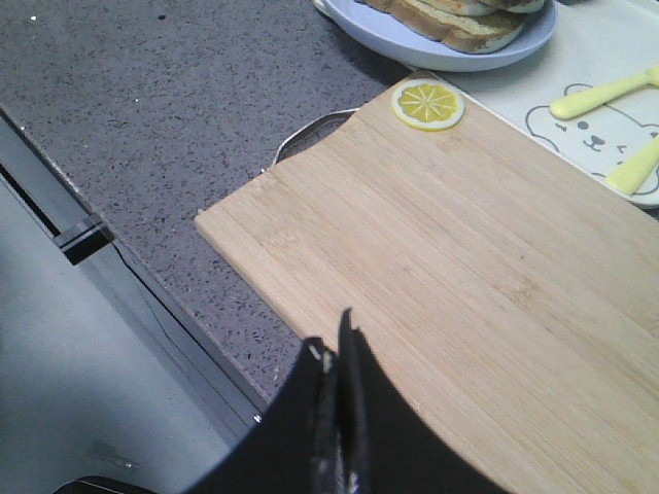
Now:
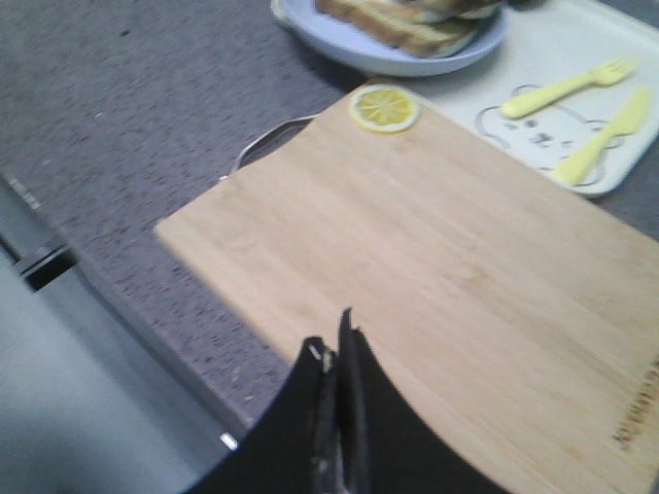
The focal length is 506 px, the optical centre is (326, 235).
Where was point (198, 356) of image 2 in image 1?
[239, 351]
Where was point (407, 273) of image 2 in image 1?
[452, 278]
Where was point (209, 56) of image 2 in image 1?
[249, 43]
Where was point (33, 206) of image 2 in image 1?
[74, 189]
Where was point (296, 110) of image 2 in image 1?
[336, 102]
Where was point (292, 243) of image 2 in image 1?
[334, 242]
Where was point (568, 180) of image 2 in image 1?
[624, 188]
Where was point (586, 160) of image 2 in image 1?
[639, 166]
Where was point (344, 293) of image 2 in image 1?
[387, 298]
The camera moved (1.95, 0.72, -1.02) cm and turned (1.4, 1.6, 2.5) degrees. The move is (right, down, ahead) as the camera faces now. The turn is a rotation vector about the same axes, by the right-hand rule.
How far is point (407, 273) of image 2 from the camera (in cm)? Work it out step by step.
In image 1: (452, 278)
Lens distortion: small
Corrected for the turn = (452, 278) rotated by (-1.4, -1.6, -2.5) degrees = (439, 285)
Parallax in x = 439 - 407 = 32 px
Pixels from centre = 439 - 326 = 113 px
Depth = (focal length * move right - pixels from centre * move ahead) / parallax = (506 * 1.95 - 113 * (-1.02)) / 32 = (986.7 - (-115.26)) / 32 = 1101.96 / 32 = 34.4 cm
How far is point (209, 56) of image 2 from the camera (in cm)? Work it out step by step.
In image 1: (249, 43)
Lens distortion: small
Corrected for the turn = (249, 43) rotated by (-1.4, -1.6, -2.5) degrees = (227, 60)
Parallax in x = 227 - 209 = 18 px
Pixels from centre = 227 - 326 = -99 px
Depth = (focal length * move right - pixels from centre * move ahead) / parallax = (506 * 1.95 - (-99) * (-1.02)) / 18 = (986.7 - 100.98) / 18 = 885.72 / 18 = 49.2 cm
